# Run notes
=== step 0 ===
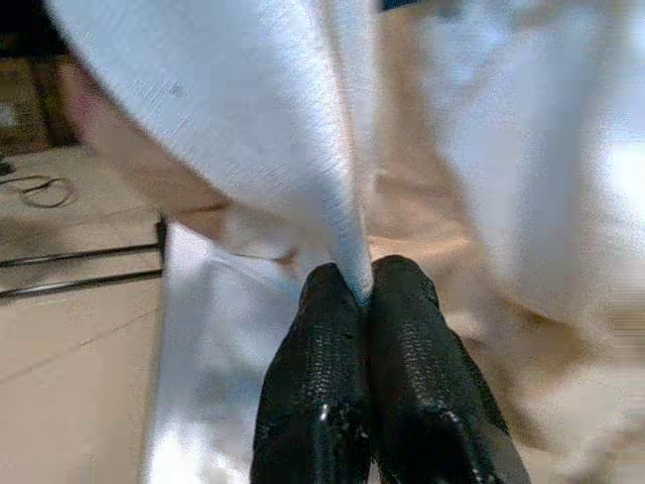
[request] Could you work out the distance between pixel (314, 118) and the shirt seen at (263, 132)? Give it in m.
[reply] 0.010 m.
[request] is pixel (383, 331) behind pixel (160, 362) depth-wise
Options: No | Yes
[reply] No
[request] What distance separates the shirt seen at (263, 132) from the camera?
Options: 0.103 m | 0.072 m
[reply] 0.072 m
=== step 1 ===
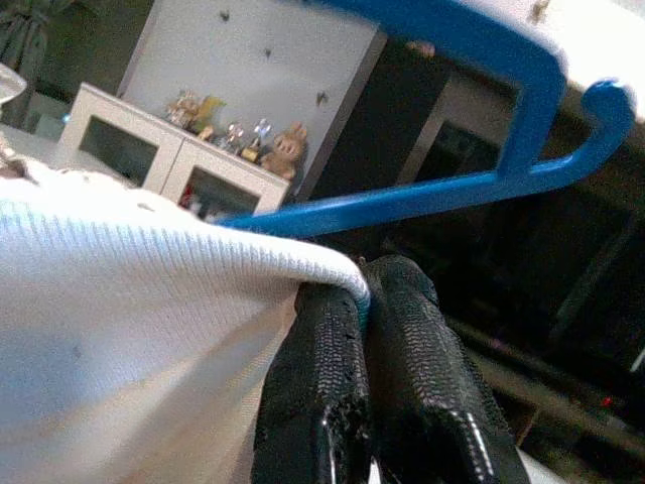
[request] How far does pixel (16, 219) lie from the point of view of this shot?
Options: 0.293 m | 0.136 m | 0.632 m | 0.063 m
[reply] 0.063 m
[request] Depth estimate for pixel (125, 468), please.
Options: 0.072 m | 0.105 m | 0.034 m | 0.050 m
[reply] 0.105 m
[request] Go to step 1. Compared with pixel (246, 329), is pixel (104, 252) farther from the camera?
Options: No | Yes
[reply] No
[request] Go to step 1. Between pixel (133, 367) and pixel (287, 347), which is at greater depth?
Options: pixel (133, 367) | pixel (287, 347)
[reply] pixel (133, 367)
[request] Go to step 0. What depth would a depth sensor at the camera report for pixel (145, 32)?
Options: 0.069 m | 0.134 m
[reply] 0.069 m
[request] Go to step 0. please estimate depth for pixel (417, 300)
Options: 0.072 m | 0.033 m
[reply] 0.072 m
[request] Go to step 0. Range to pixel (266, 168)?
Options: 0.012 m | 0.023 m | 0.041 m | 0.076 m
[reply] 0.076 m
